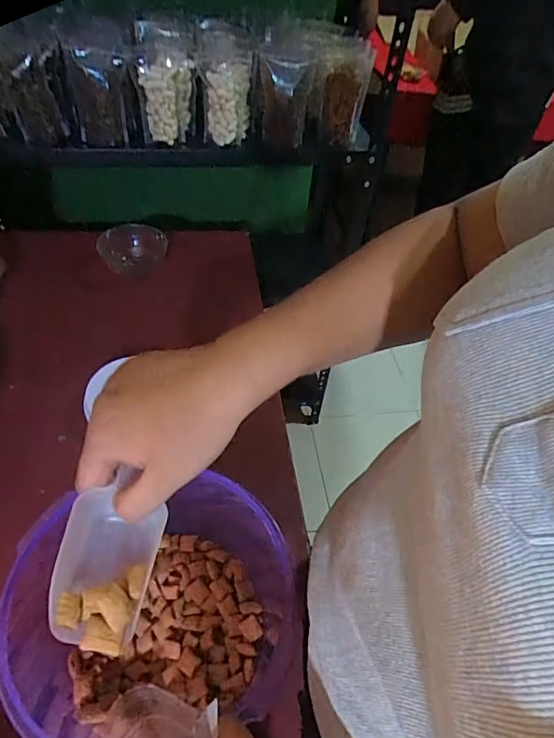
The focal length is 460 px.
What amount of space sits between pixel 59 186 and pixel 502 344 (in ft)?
3.596

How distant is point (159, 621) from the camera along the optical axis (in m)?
0.451

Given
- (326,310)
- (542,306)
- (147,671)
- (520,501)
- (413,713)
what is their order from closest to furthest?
1. (520,501)
2. (542,306)
3. (413,713)
4. (326,310)
5. (147,671)

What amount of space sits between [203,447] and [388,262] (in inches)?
7.29

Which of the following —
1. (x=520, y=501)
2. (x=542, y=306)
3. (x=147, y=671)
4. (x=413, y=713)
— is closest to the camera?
(x=520, y=501)

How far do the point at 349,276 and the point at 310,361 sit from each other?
0.071 metres

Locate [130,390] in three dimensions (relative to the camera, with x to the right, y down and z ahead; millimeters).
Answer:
(-88, 13, 276)

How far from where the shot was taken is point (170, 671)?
1.391ft

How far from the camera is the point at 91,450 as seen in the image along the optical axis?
0.862 ft

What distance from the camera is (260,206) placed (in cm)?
117.1

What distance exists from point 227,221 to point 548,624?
123.8cm

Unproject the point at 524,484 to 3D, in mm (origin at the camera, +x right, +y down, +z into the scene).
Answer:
(78, 36, 146)

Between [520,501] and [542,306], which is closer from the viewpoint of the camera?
[520,501]

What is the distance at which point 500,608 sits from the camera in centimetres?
13.7

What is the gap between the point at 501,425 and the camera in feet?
0.527

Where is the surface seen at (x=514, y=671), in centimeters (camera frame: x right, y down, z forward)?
(6.6, 8.4, 12.8)

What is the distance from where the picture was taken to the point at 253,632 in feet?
1.413

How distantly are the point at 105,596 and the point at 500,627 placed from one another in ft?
0.682

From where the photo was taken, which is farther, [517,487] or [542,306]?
[542,306]

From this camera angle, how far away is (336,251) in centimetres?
144.8

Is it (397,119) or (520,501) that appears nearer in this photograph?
(520,501)

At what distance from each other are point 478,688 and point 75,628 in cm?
21.2

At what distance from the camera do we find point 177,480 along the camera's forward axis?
0.873 feet
